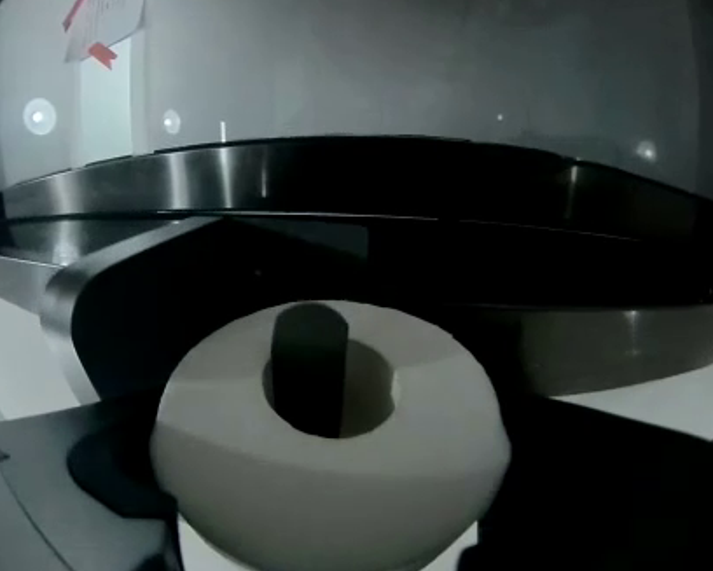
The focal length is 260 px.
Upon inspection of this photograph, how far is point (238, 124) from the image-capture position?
0.972ft

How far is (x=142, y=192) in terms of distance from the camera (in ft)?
1.070

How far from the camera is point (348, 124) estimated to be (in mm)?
296

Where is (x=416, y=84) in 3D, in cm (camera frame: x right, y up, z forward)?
(8.0, 24.4, 27.0)

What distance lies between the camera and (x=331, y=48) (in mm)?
251

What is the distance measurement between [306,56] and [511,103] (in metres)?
0.268

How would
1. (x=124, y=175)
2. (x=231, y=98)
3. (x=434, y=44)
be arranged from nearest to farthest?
(x=434, y=44) < (x=231, y=98) < (x=124, y=175)

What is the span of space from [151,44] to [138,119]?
0.123m

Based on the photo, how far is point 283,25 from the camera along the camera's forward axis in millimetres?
235

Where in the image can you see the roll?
(289, 493)

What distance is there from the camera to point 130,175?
0.314 m

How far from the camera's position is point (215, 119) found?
292 millimetres

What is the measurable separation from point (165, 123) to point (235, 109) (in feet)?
0.407

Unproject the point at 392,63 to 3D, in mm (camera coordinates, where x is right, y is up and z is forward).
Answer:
(50, 268, 259)

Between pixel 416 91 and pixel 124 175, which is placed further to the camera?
pixel 124 175

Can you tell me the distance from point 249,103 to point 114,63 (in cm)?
28.7

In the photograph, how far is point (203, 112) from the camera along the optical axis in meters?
0.287

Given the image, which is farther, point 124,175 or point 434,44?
point 124,175
